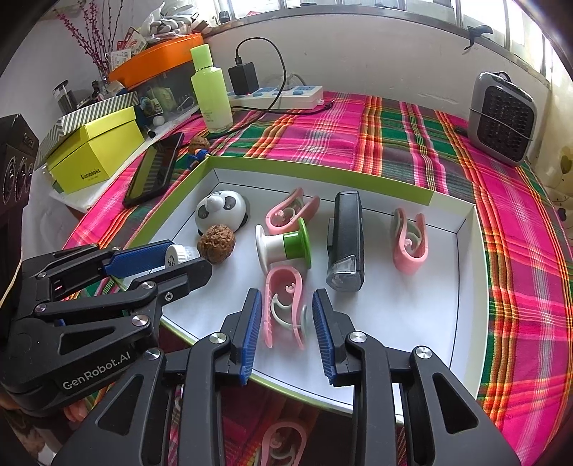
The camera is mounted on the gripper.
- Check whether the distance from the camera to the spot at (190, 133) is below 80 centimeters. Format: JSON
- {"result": true}
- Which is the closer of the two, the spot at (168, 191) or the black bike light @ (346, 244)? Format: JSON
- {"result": "black bike light @ (346, 244)"}
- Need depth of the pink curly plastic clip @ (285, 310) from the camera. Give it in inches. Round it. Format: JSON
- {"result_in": 5}
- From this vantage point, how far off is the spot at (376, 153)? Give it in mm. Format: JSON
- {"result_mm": 217}
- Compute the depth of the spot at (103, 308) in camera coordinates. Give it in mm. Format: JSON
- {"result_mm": 69}
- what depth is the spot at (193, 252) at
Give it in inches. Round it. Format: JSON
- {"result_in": 6}
